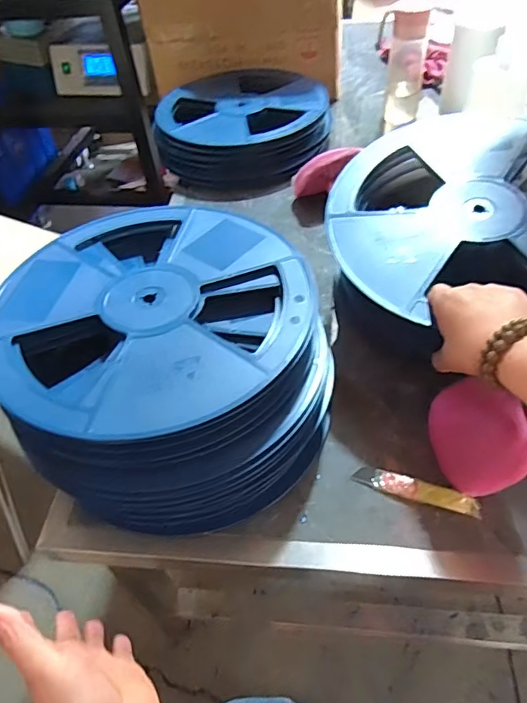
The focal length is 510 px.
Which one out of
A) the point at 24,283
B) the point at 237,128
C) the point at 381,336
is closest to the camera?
the point at 24,283

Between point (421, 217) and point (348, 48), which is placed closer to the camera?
point (421, 217)

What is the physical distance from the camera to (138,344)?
462mm

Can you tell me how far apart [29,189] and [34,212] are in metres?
0.073

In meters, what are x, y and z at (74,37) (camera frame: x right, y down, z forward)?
(-0.563, -0.936, 1.507)

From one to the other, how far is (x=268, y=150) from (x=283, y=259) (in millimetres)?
471

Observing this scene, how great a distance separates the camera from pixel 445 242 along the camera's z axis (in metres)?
0.531

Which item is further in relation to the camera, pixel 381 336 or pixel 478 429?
pixel 381 336

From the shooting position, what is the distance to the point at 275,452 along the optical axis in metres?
0.500

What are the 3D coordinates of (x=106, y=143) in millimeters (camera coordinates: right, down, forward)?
(-631, -835, 2030)

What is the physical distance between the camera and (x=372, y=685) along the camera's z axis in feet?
2.559

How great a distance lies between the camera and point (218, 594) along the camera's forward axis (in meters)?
0.841

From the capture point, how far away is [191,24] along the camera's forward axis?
40.82 inches

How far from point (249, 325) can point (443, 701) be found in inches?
26.41

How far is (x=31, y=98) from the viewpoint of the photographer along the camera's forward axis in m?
1.543

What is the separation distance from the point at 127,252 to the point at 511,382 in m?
0.432

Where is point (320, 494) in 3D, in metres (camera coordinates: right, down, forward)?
(0.057, 0.144, 0.510)

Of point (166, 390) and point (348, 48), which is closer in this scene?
point (166, 390)

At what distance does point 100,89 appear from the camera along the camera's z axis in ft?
4.898

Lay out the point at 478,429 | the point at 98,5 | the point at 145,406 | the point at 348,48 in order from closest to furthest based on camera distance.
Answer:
the point at 145,406
the point at 478,429
the point at 98,5
the point at 348,48

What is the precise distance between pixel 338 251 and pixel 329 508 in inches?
10.67

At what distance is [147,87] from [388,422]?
3.830ft

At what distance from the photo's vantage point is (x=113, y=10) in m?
1.060
